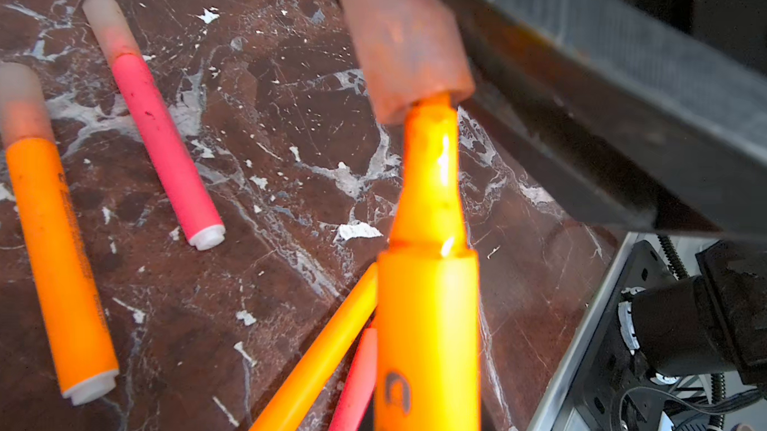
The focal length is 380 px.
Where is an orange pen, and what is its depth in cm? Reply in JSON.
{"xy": [78, 336], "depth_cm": 13.5}
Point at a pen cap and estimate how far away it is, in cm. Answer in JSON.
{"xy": [23, 115], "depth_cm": 15.4}
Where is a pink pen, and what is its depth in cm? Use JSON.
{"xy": [179, 175], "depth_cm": 17.6}
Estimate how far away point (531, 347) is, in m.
0.260
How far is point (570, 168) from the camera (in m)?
0.074
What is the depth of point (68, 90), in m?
0.179
